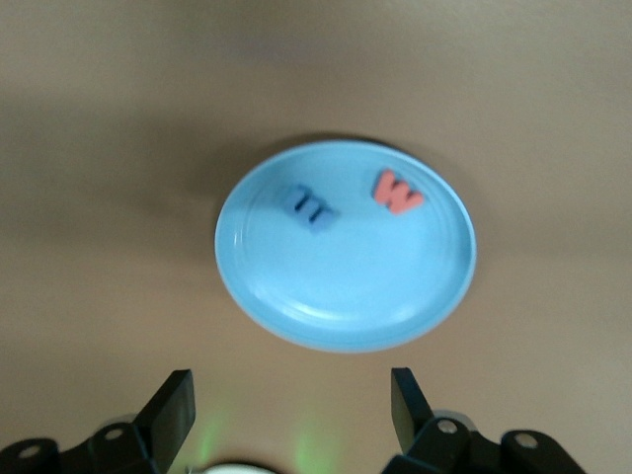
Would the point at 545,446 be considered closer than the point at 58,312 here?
Yes

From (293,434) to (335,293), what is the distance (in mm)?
254

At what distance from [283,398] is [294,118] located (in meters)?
0.322

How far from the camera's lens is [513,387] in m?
0.392

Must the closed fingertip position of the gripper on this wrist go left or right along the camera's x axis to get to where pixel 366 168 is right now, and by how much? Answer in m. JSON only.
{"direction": "right", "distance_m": 0.045}

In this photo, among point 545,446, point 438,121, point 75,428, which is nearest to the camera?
point 545,446

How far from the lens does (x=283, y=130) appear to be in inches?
10.34

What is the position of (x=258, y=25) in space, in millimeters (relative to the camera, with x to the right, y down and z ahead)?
(-36, -128, 227)

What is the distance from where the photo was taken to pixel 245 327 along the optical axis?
1.240 ft

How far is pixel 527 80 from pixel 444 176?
76mm

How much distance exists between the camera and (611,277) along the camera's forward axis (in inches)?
11.98

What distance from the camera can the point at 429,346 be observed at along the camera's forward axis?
0.368 metres

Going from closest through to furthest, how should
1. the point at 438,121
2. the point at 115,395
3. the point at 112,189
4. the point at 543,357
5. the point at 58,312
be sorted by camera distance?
the point at 438,121 → the point at 112,189 → the point at 543,357 → the point at 58,312 → the point at 115,395

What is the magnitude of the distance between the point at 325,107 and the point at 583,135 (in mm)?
168

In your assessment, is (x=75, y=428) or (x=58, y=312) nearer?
(x=58, y=312)

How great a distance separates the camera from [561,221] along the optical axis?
0.281 meters

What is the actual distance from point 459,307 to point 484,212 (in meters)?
0.097

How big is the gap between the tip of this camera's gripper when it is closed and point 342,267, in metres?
0.163

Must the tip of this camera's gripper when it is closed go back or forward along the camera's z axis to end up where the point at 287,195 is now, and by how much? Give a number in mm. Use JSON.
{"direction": "forward", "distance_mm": 121}

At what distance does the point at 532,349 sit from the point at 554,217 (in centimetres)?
14.6

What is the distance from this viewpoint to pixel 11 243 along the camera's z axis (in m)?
0.344

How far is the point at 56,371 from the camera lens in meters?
0.454

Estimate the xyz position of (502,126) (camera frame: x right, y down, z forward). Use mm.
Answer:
(120, -73, 247)

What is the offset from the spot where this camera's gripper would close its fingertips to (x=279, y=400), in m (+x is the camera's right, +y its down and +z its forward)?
(-0.033, 0.128, 0.279)

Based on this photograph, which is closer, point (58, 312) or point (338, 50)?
point (338, 50)

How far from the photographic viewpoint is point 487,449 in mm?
104

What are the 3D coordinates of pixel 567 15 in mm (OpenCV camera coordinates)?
(138, -124, 210)
